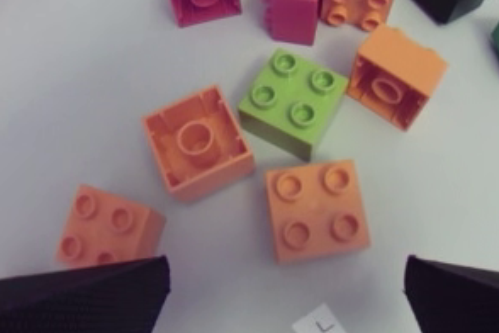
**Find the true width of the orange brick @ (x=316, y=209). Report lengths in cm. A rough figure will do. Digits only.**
3

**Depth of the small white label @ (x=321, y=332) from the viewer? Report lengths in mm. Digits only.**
132

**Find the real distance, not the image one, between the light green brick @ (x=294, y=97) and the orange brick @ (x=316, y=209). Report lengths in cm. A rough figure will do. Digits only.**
4

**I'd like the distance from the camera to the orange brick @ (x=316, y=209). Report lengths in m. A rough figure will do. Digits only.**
0.13

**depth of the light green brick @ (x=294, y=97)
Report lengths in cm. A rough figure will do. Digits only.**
14

